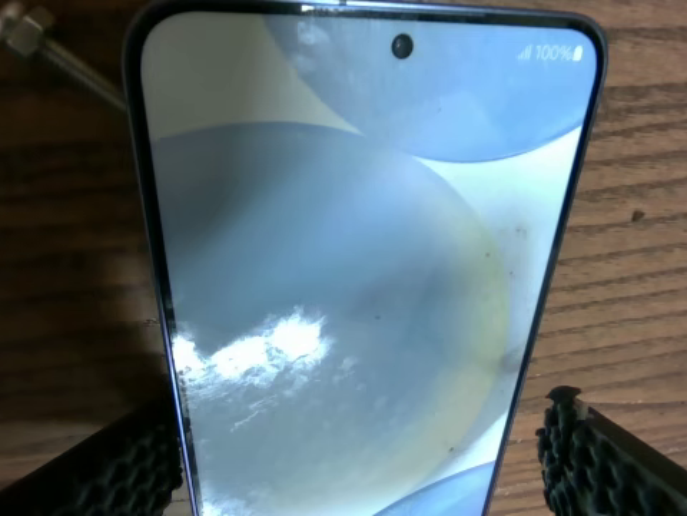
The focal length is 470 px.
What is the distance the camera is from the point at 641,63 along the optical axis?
90 mm

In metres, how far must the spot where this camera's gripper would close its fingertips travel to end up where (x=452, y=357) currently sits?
0.027

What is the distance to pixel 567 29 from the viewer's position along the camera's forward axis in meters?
0.072

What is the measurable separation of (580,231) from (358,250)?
0.186ft

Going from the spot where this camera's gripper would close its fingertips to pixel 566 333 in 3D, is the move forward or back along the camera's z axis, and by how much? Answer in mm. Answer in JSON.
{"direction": "forward", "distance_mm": 22}

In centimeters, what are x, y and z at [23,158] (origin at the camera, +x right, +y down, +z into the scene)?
(-4.8, -1.5, 6.9)

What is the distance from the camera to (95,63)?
6.7 cm

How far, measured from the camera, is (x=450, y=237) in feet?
0.273

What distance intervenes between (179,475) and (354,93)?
8.5cm

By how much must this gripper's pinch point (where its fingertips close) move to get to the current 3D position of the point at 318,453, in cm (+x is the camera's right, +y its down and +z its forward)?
(-0.5, 0.8, 0.3)

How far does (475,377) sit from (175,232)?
0.228 feet

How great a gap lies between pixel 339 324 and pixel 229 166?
3.5 centimetres

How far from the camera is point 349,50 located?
0.212 ft

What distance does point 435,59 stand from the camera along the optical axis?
68mm

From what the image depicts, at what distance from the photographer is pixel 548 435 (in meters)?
0.091

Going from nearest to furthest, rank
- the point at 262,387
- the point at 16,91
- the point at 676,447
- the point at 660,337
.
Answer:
the point at 16,91 → the point at 262,387 → the point at 660,337 → the point at 676,447

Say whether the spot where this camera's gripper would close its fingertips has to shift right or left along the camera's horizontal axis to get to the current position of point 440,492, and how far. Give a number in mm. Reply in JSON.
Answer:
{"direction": "right", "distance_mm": 25}

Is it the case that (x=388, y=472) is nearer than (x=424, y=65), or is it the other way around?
(x=424, y=65)

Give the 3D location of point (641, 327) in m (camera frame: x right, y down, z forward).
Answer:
(0.080, 0.019, 0.124)

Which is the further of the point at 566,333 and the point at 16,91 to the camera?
the point at 566,333

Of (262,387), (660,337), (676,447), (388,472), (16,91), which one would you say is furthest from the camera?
(676,447)

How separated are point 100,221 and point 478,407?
8.7 centimetres

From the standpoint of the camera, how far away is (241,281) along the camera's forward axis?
0.251 feet

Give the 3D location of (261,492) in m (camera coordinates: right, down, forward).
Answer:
(-0.018, 0.050, 0.099)

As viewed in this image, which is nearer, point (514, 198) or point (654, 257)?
point (514, 198)

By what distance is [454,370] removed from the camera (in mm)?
99

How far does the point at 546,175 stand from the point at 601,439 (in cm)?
4.5
